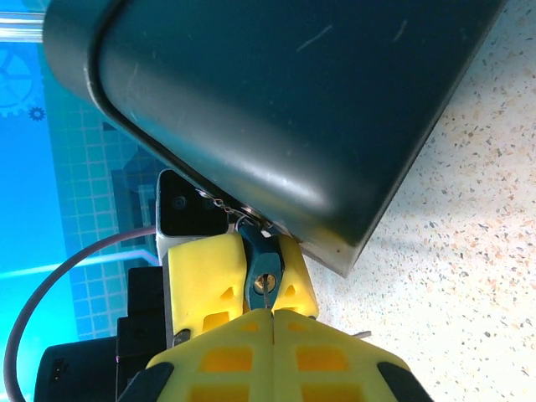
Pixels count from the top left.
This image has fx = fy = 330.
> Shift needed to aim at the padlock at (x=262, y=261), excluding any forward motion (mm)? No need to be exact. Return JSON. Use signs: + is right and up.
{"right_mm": -4, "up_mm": 2}
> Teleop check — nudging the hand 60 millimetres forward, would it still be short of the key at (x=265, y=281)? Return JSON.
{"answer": false}
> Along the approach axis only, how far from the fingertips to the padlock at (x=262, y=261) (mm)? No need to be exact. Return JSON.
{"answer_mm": 28}
